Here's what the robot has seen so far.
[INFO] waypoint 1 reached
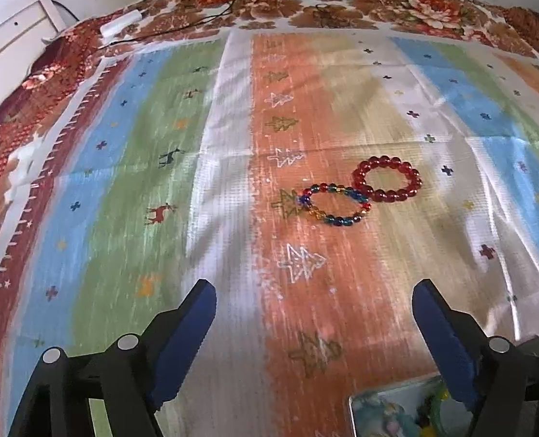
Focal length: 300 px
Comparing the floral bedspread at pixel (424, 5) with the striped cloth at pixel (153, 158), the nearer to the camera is the striped cloth.
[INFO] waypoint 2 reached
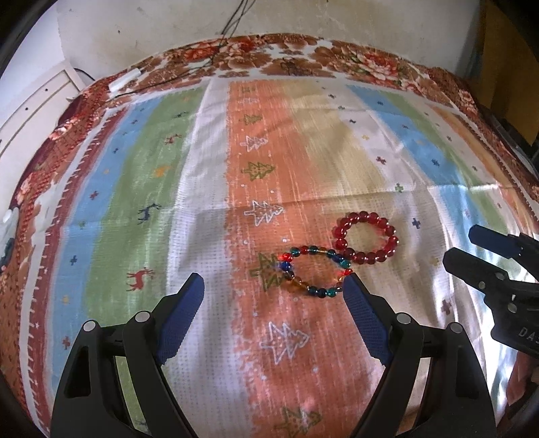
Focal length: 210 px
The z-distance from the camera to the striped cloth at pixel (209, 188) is 9.8 in.
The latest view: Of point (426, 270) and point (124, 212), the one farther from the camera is point (124, 212).
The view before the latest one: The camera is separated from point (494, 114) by 14.7 in.
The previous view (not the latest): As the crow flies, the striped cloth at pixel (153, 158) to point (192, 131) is 2.6 in.
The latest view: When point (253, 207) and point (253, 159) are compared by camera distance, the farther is point (253, 159).
